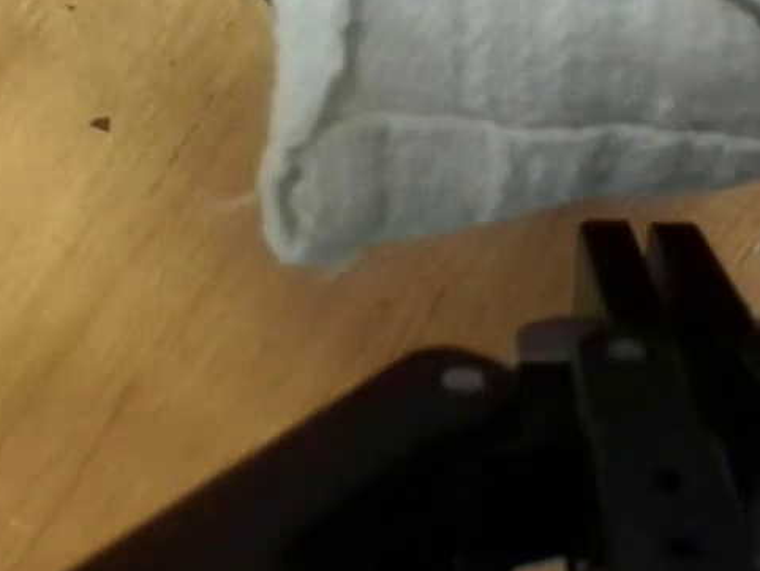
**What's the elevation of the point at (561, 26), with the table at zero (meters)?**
~0.156 m

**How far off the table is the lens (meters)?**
~0.279 m

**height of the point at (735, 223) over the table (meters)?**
~0.000 m

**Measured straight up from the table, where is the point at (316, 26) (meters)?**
~0.158 m

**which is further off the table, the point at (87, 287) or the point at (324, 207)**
the point at (324, 207)

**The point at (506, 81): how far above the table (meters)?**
~0.153 m

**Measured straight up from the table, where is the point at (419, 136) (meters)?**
~0.149 m

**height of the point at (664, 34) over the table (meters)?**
~0.156 m

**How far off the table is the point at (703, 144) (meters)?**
~0.147 m

